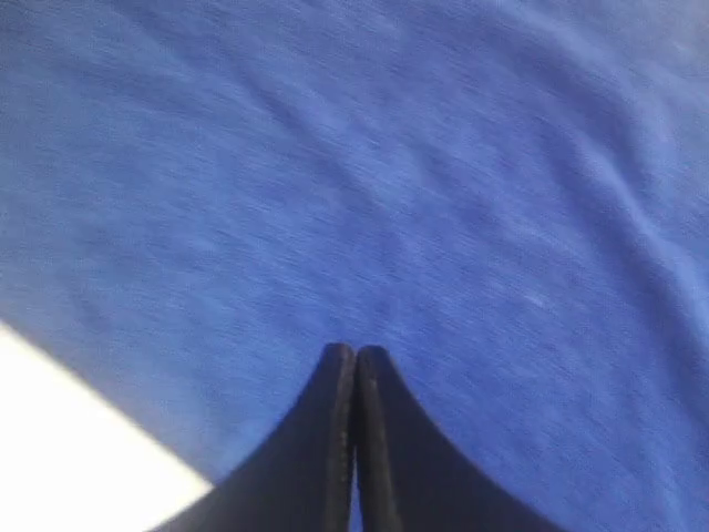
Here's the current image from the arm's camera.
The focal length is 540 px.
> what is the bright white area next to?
it's next to the edge of the blue cloth.
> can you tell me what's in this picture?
a wrinkled blue cloth fills most of the view, with a bright white area at the lower left and dark gripper fingers at the bottom edge.
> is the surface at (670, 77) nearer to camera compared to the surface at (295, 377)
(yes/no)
no
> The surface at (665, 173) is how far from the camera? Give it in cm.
22.7 cm
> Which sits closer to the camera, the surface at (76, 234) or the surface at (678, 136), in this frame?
the surface at (76, 234)
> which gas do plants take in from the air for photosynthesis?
carbon dioxide
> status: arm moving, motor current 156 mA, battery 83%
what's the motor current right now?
156 mA
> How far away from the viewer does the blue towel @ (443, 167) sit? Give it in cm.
20.5 cm
